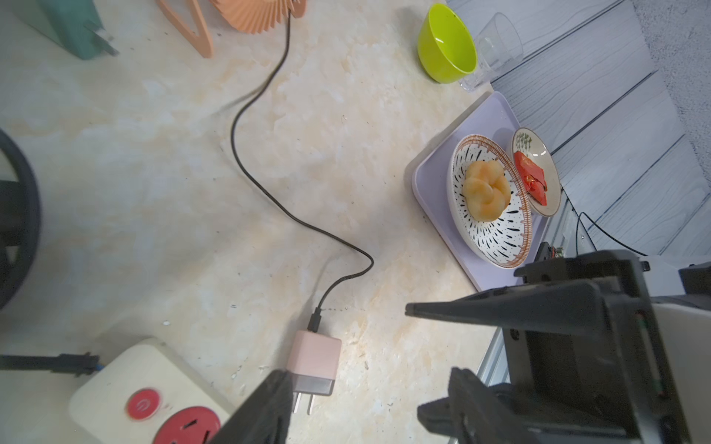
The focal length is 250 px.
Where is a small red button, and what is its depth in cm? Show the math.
Location: (144, 401)
Edges: (134, 393), (151, 415)
Apparent size = √((151 − 134)² + (415 − 393)²) = 28 px
Physical size ≈ 1.6 cm
Distance = focal length × physical size ÷ apparent size = 250 × 1.6 ÷ 28 = 14.3 cm
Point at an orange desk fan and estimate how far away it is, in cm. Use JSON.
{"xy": [253, 16], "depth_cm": 22.4}
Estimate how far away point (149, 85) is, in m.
0.21
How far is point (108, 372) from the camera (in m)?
0.15
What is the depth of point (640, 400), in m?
0.10
